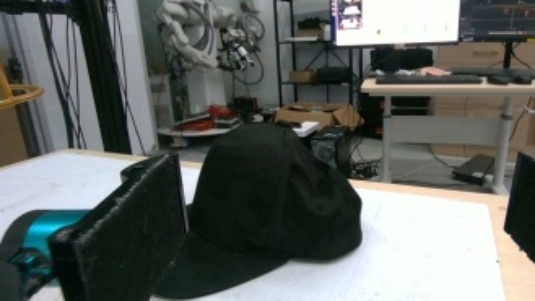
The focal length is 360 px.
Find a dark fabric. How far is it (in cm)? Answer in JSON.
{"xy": [275, 209], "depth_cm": 32.4}
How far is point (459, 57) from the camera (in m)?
2.357
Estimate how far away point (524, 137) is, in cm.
235.8
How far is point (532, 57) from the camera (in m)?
2.204
